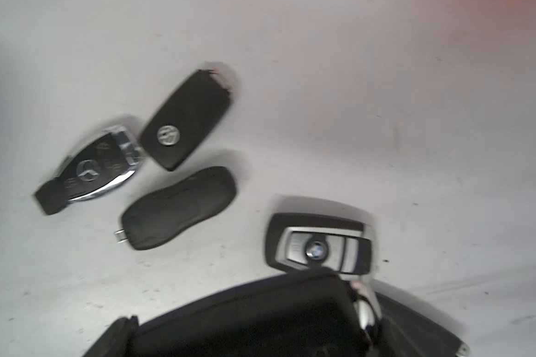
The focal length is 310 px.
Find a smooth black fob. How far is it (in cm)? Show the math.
Pixel: (179, 207)
Opposite edges: (124, 236), (233, 175)
Apparent span = √((233 - 124)² + (236 - 175)²) = 125 px
Physical span ≈ 7.7 cm
Depth = focal length × physical span / apparent span = 310 × 7.7 / 125 = 19.1 cm
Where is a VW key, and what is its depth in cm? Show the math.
Pixel: (185, 127)
Opposite edges: (151, 157), (220, 81)
Apparent span = √((220 - 151)² + (157 - 81)²) = 103 px
Physical span ≈ 6.4 cm
Depth = focal length × physical span / apparent span = 310 × 6.4 / 103 = 19.3 cm
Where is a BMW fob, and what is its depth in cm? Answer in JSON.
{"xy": [321, 249], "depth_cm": 19.7}
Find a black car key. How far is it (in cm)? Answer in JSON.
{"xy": [242, 351], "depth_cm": 7.4}
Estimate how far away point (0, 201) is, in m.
0.212
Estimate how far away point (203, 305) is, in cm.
8.1
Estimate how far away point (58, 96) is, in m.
0.214
